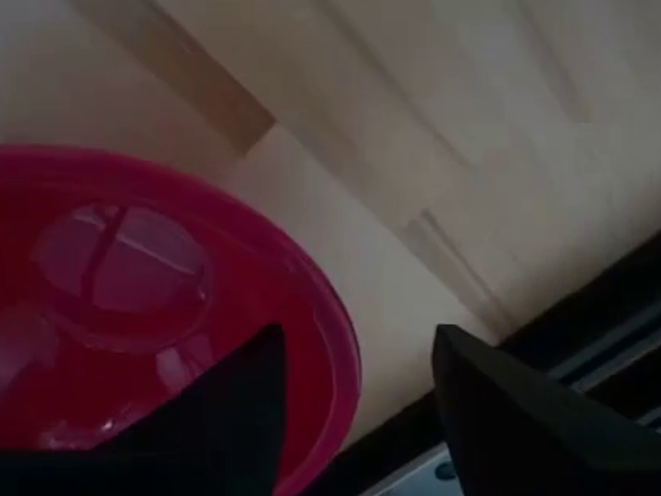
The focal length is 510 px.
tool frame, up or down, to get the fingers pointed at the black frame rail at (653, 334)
down
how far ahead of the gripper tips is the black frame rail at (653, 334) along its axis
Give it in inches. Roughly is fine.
2
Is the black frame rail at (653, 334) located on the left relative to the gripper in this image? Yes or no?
no
